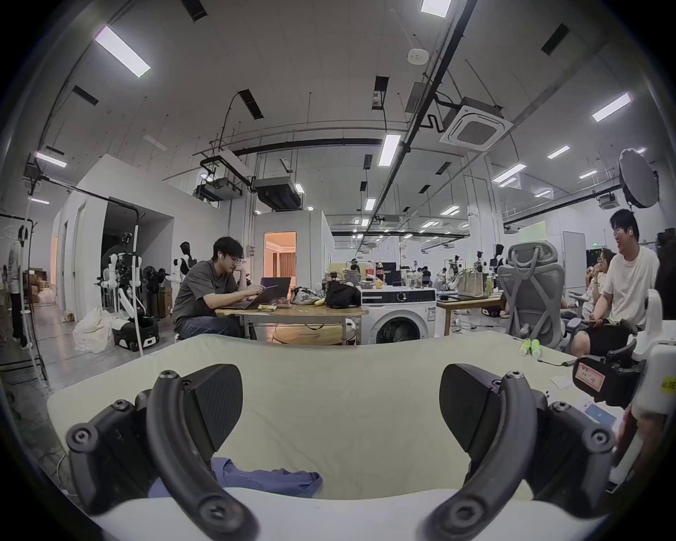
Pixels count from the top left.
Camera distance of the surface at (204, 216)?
The surface at (204, 216) sits 4782 millimeters from the camera.
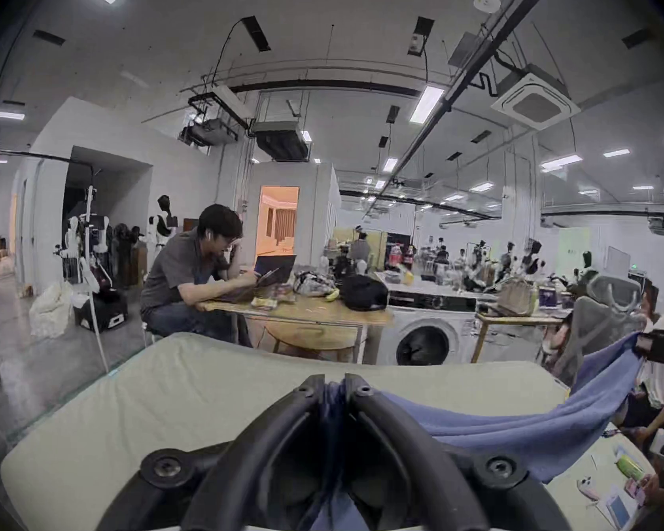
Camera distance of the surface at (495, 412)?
The surface at (495, 412) sits 556 millimeters from the camera.
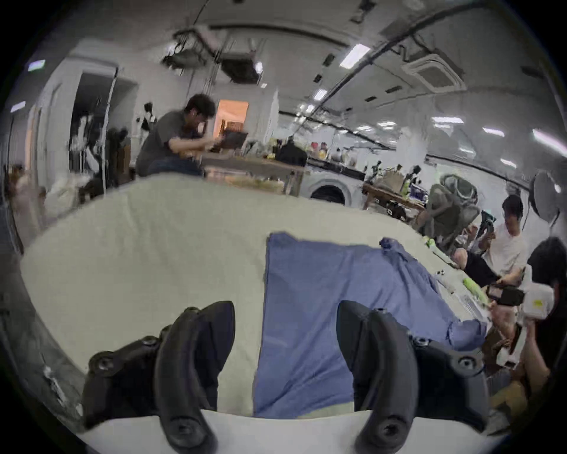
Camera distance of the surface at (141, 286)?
The surface at (141, 286) sits 240 millimeters from the camera.
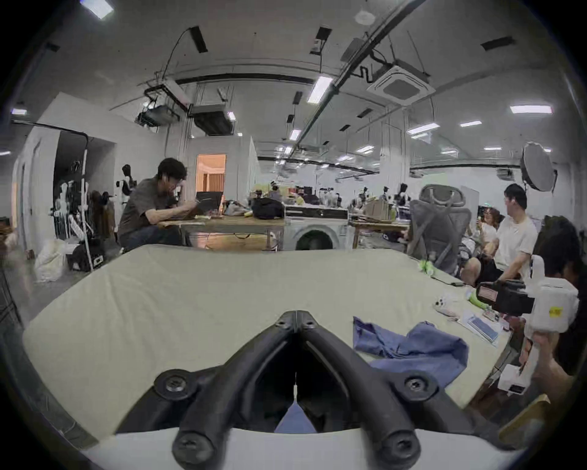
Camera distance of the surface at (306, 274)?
The surface at (306, 274) sits 820 millimeters from the camera.
